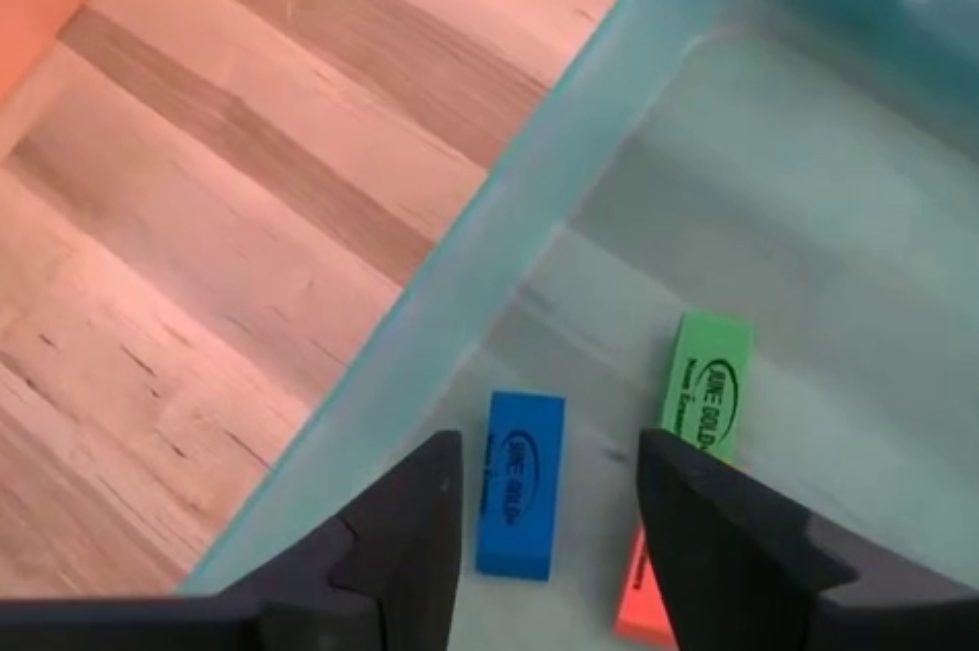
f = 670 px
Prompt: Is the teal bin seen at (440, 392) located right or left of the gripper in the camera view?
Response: Left.

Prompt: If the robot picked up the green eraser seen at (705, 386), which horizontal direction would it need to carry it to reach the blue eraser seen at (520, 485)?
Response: Left.

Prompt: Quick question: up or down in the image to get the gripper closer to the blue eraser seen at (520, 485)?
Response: Down.

